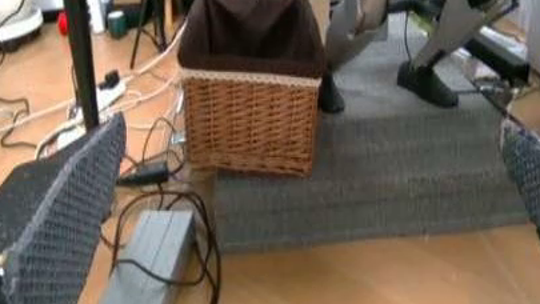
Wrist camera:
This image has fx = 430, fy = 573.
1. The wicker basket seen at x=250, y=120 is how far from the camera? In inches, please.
approx. 37.6 inches
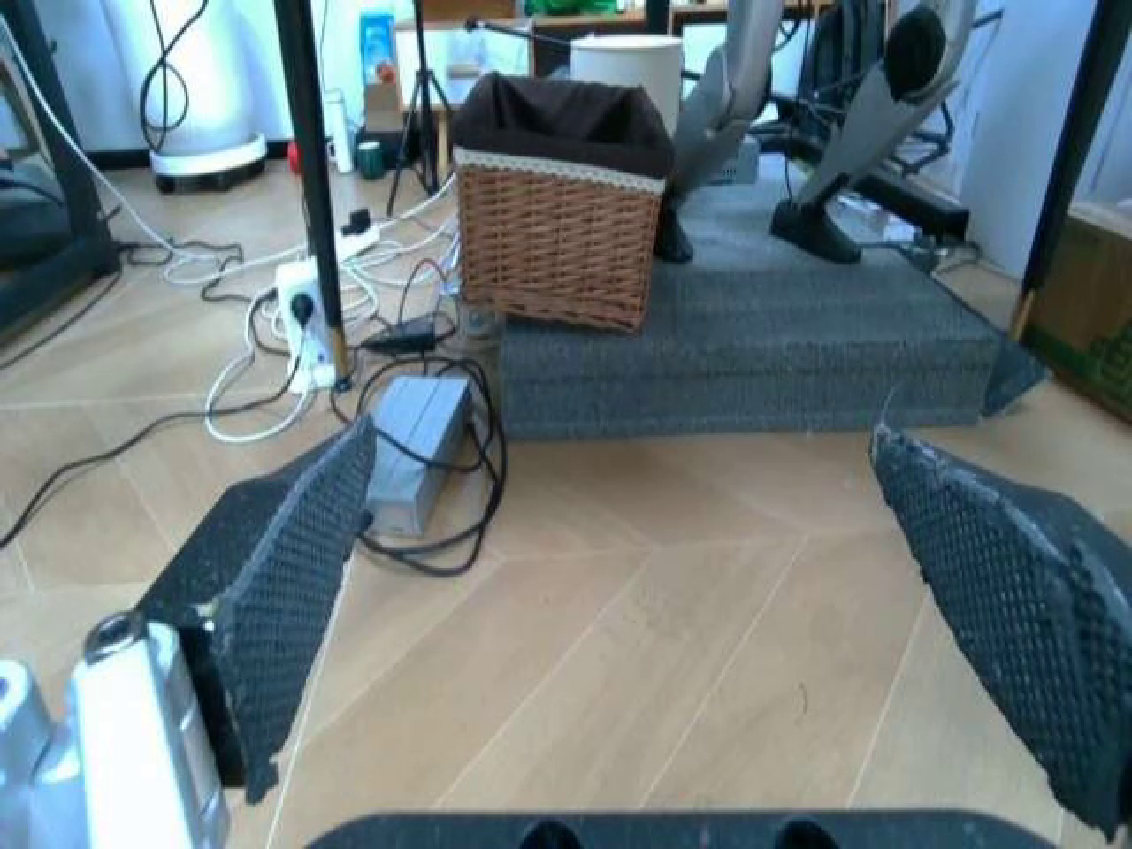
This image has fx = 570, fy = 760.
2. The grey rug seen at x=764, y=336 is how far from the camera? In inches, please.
approx. 34.9 inches
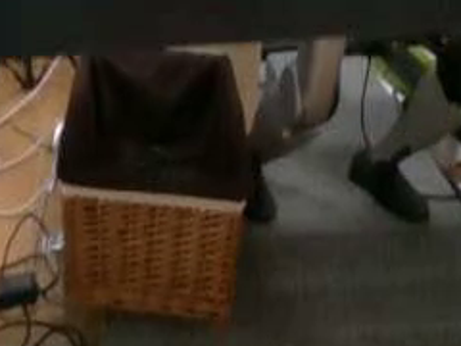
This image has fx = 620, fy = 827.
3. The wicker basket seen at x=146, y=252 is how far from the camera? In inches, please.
approx. 40.9 inches
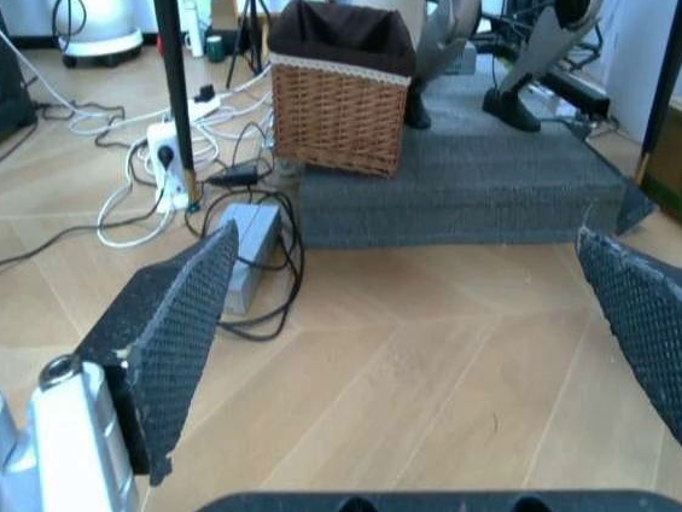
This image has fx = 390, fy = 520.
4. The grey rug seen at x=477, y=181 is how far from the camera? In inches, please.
approx. 36.1 inches
